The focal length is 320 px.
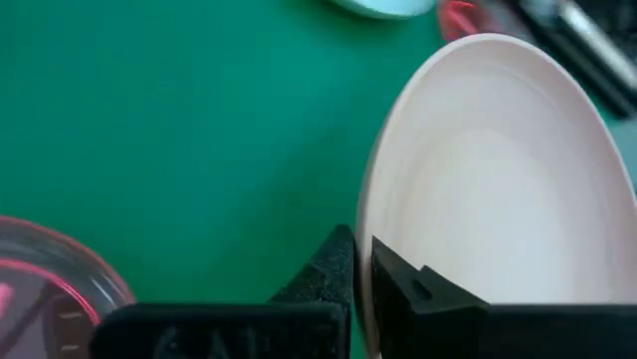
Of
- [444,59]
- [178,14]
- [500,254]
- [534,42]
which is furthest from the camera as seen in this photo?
[534,42]

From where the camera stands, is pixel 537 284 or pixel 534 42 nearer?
pixel 537 284

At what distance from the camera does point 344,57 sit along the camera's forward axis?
0.270m

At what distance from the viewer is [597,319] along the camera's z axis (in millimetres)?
35

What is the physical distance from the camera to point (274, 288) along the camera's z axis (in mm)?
194

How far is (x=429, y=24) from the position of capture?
0.336 meters

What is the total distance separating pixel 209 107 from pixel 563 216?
0.717ft

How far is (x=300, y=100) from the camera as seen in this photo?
0.782 feet

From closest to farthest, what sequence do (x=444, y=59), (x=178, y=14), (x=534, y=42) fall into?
(x=444, y=59) < (x=178, y=14) < (x=534, y=42)

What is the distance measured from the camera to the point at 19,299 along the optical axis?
5.51 inches

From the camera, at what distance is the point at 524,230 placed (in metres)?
0.168

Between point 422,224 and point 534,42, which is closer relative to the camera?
point 422,224

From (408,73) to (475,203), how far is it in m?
0.183

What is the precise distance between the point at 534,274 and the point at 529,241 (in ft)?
0.055

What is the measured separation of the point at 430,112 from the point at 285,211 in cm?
11.3

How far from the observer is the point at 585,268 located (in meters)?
0.176

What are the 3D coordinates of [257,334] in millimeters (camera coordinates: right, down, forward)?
(-7, 18, 37)

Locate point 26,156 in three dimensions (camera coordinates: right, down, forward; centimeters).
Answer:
(-14.3, -1.2, 15.6)

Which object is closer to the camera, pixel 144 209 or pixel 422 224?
pixel 422 224

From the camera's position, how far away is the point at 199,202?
188mm

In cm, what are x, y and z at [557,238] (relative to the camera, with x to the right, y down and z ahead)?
(13.0, 3.2, 17.6)

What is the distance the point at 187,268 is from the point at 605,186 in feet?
0.779

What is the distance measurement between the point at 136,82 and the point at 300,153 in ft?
0.356
